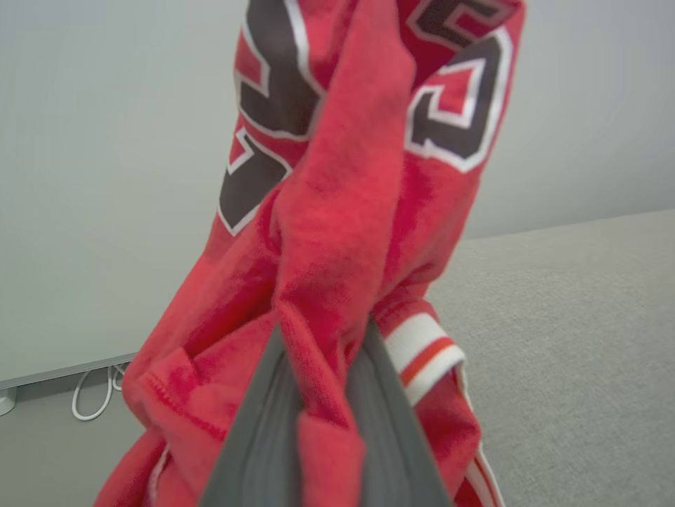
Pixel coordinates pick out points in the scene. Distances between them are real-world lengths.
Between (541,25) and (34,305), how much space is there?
1.026 m

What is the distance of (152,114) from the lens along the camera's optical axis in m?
0.497

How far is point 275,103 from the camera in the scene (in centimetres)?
8.6

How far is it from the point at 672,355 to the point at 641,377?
4.1 centimetres

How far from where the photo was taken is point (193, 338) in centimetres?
10.4

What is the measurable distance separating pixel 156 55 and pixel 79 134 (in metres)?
0.161

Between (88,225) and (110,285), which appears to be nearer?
(88,225)

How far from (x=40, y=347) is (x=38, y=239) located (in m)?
0.226

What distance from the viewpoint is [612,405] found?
0.222 meters

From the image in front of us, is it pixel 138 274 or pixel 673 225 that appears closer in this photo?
pixel 673 225

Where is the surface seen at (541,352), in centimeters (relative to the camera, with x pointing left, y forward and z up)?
(-15.7, 26.6, -7.6)

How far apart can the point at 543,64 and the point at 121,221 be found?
81.4cm

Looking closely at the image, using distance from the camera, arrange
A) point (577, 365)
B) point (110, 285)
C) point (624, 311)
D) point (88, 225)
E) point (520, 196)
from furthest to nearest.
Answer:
1. point (520, 196)
2. point (110, 285)
3. point (88, 225)
4. point (624, 311)
5. point (577, 365)

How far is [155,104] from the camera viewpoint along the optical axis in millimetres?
493

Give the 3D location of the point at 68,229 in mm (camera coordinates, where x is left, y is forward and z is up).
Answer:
(432, 531, 38)

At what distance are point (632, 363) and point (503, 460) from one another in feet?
0.438

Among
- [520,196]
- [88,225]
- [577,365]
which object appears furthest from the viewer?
[520,196]

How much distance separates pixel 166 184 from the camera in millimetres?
547

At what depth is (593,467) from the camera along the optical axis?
19.2 centimetres

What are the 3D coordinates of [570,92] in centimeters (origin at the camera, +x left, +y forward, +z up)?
(-47.5, 69.3, 32.8)

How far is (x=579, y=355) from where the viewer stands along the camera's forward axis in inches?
10.25

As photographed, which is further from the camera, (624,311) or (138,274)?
(138,274)

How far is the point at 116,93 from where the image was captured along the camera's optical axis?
0.471 m
